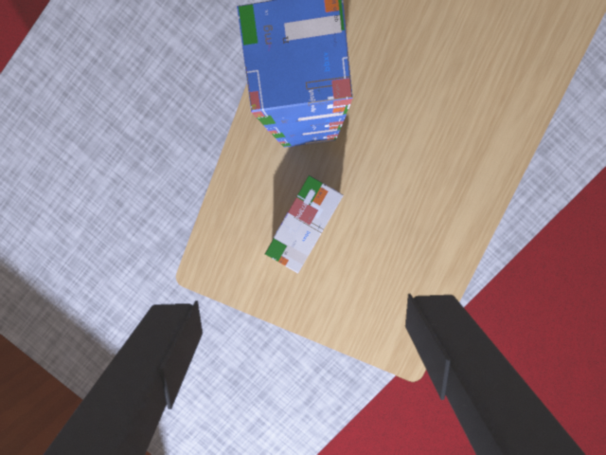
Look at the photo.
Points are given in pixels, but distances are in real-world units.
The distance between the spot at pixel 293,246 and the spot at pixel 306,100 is 0.15 m.
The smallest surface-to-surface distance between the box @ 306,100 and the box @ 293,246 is 0.03 m.
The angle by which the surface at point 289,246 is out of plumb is 90°.
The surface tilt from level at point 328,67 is 0°.
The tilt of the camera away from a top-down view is 8°.
